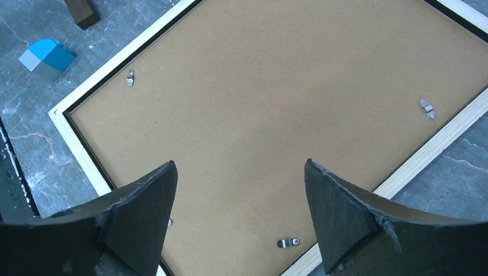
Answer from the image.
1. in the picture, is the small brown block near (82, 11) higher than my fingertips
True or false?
True.
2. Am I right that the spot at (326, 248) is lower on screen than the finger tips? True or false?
True.
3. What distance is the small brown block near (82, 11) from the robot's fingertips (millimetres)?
About 364mm.
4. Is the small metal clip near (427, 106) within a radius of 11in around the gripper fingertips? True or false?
True.
